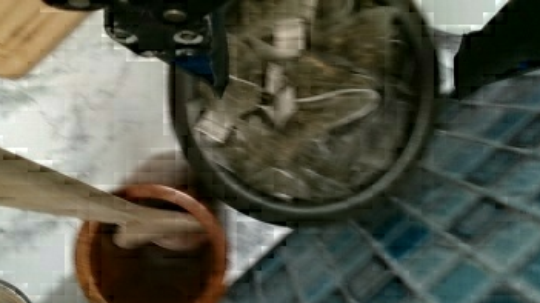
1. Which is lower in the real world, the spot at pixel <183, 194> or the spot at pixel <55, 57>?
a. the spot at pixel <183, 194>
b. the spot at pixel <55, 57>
b. the spot at pixel <55, 57>
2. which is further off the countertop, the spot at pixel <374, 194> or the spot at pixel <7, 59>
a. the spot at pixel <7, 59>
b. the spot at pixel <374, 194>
b. the spot at pixel <374, 194>
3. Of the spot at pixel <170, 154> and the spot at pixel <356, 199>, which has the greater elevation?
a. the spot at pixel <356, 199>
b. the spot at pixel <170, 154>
a. the spot at pixel <356, 199>
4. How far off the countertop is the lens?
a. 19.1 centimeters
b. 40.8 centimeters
b. 40.8 centimeters
